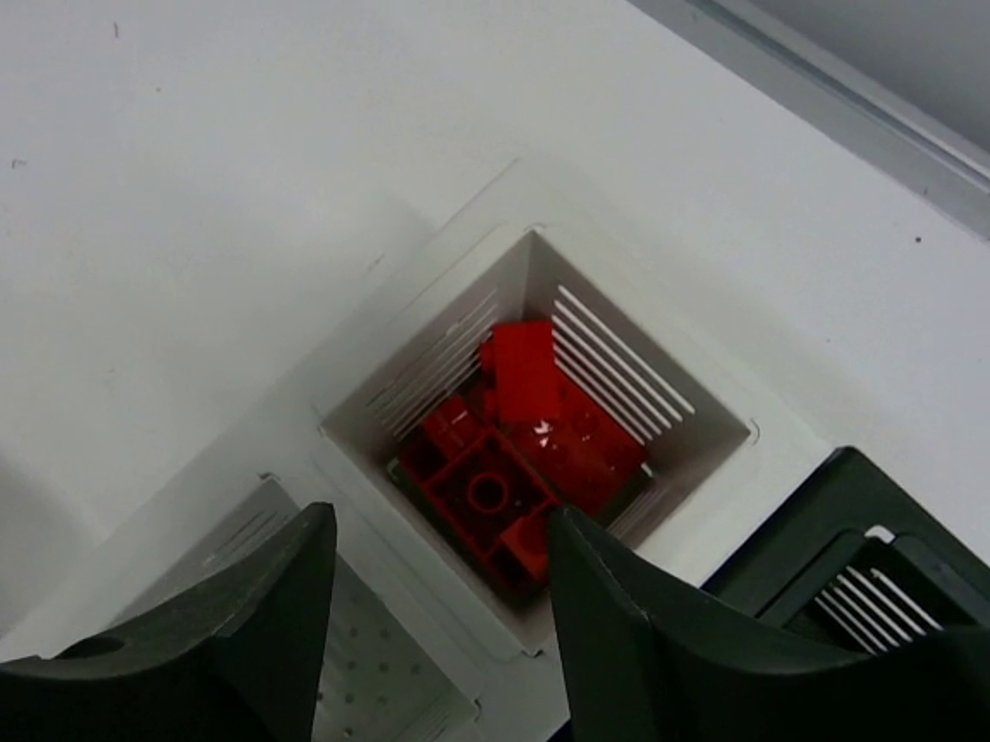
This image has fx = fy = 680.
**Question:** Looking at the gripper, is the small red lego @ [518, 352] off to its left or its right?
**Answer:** right

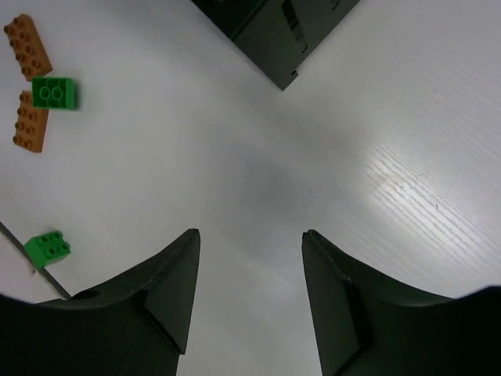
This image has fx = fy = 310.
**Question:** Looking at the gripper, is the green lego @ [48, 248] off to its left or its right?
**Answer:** left

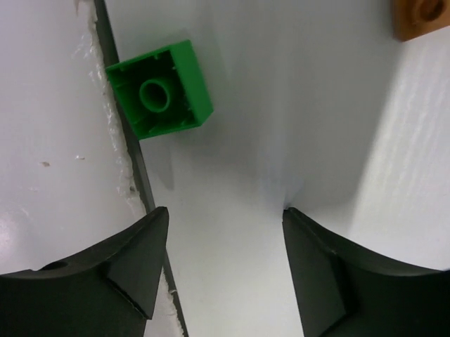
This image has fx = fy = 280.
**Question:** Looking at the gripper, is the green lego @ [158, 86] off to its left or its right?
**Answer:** left

